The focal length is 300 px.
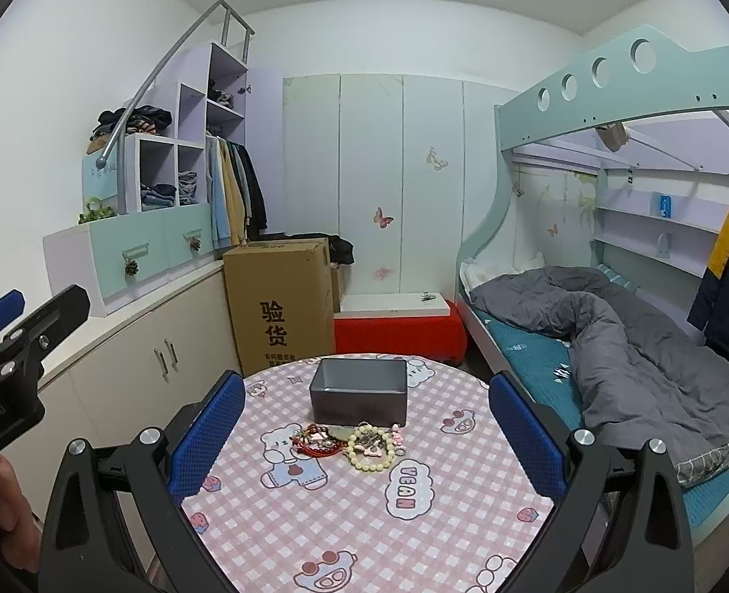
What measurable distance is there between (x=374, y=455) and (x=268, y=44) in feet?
7.62

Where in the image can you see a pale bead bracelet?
[374,463]

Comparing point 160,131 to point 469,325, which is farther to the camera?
point 469,325

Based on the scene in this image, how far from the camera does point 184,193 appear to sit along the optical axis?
113.3 centimetres

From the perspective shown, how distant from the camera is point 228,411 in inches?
3.67

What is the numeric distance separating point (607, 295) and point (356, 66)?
1.99 metres

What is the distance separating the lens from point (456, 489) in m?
0.31

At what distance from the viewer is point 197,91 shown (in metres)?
1.04

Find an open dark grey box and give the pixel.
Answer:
(359, 393)

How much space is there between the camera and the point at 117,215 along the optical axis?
78.4 centimetres

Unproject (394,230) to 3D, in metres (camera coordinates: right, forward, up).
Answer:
(0.192, 1.880, 0.418)

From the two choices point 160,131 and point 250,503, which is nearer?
point 250,503

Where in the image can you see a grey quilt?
(636, 356)

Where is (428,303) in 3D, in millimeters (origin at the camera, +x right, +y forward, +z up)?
(384, 1804, -42)

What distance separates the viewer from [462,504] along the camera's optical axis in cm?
28.6

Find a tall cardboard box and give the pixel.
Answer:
(280, 302)

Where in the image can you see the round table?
(366,523)

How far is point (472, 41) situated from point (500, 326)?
6.194 ft

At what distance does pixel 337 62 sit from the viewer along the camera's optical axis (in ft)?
5.03

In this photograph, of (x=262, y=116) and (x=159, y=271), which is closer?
(x=159, y=271)

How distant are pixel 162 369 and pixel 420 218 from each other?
1621 millimetres

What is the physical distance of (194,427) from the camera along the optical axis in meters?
0.07
